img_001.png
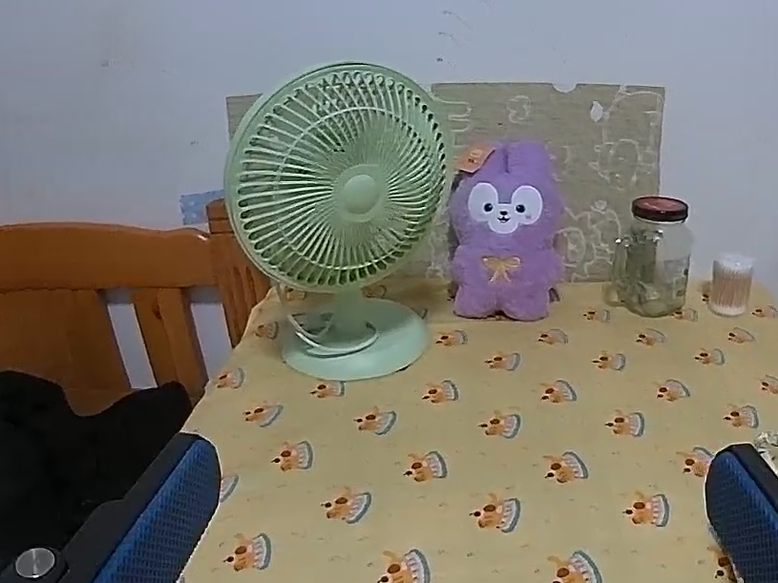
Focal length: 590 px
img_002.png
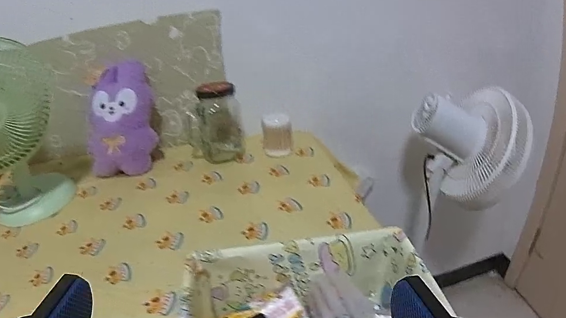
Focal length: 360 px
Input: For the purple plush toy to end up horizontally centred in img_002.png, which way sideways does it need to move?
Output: right
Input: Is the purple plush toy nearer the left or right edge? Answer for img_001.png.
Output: right
